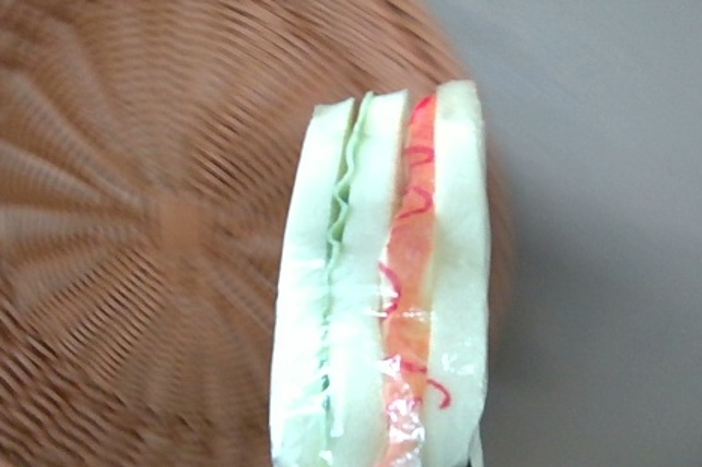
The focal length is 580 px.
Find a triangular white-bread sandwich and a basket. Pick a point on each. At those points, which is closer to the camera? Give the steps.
Triangular white-bread sandwich: at (378, 382), depth ≈ 11.9 cm
Basket: at (148, 44), depth ≈ 25.5 cm
Comparison: 11.9 < 25.5
Closer: triangular white-bread sandwich
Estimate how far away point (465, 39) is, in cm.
25.6
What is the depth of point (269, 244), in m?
0.273
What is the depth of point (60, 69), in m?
0.263
